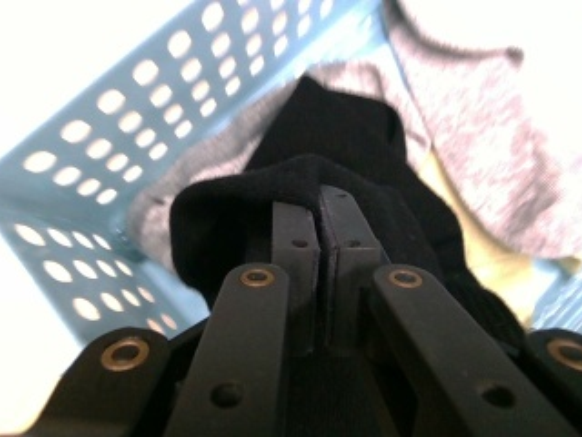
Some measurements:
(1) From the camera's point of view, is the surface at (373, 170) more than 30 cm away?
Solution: No.
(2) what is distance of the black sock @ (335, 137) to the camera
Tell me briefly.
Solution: Around 16.6 cm.
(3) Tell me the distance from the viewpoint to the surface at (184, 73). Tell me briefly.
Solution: 14.9 cm from the camera.
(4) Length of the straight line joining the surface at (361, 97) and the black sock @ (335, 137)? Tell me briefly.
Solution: Just about 2.5 cm.
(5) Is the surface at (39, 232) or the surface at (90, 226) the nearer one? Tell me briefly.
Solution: The surface at (39, 232) is nearer the lens.
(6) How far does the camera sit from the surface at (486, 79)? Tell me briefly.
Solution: It's about 18.8 cm away.
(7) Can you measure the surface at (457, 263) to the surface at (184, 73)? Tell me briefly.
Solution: Looks like 14.0 cm.
